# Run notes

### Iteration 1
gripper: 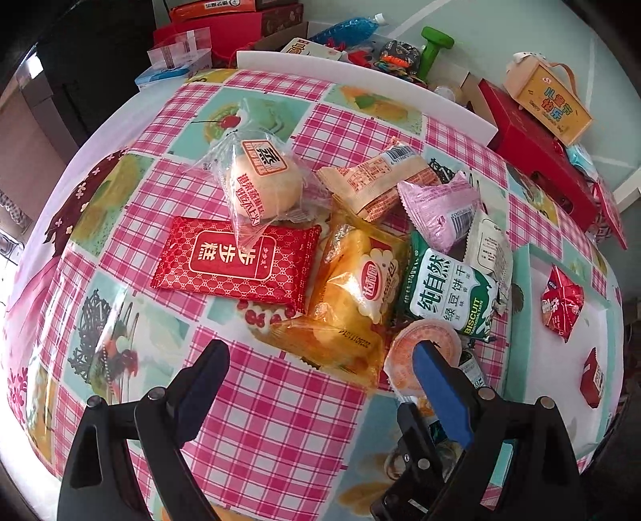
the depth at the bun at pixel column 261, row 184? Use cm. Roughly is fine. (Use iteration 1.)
14 centimeters

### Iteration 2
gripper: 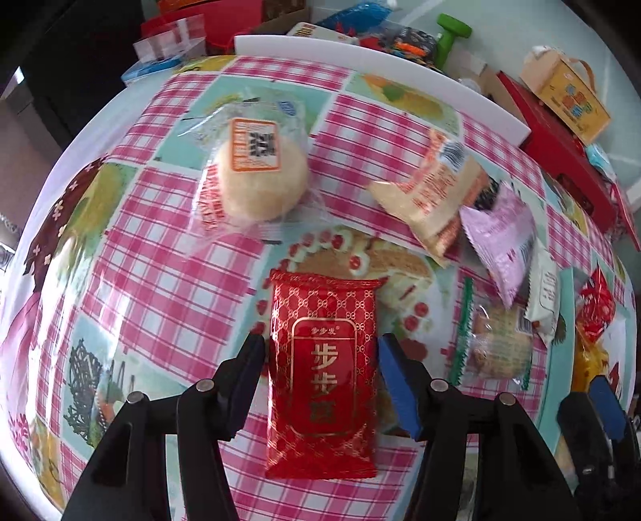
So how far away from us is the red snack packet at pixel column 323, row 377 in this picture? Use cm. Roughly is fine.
11 centimeters
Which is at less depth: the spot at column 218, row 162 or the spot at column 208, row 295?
the spot at column 218, row 162
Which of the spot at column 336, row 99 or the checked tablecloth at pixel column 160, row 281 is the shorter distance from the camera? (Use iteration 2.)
the checked tablecloth at pixel column 160, row 281
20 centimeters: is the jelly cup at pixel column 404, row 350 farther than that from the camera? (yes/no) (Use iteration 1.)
no

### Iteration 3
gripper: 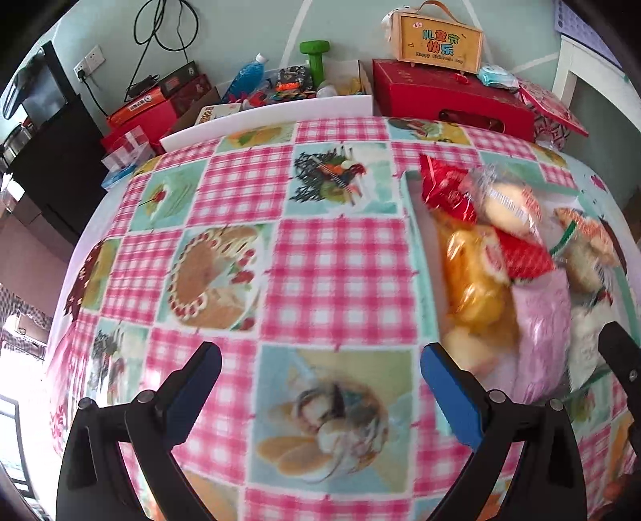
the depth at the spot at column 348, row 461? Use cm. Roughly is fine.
14 centimeters
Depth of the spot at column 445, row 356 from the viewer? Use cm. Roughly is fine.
9 centimeters
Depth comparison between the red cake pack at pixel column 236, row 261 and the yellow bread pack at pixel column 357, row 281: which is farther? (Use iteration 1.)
the red cake pack
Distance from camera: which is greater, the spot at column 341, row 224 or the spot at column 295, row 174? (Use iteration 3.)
the spot at column 295, row 174
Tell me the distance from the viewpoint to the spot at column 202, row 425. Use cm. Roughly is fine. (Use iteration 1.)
13 centimeters
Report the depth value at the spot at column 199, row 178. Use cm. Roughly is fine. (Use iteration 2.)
15 centimeters
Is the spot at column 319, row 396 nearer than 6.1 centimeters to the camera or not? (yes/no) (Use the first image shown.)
no
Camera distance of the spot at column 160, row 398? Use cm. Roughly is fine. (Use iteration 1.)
6 centimeters
